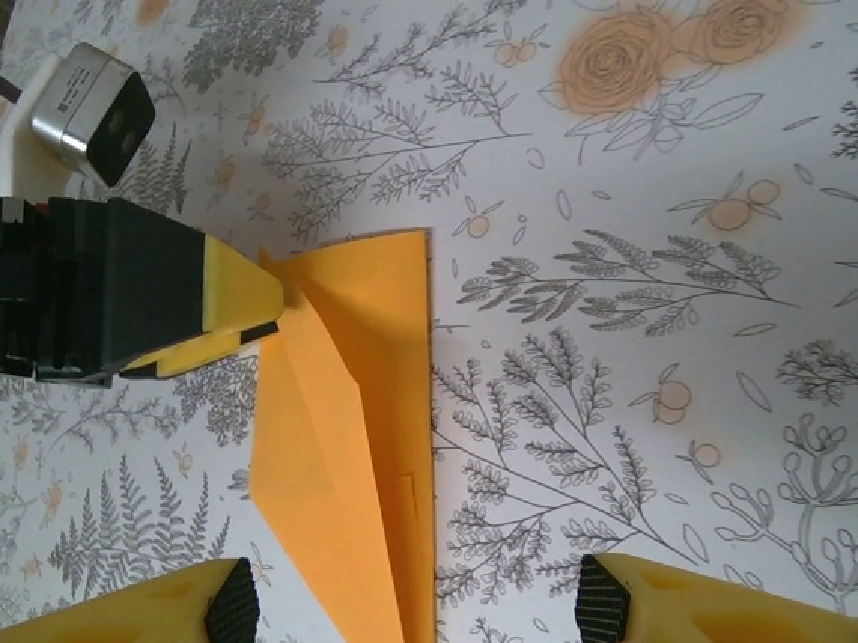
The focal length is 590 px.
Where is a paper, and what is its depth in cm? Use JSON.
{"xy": [340, 481], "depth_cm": 22.7}
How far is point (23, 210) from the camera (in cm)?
19.4
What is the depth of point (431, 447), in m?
0.23
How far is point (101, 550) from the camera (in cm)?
32.5
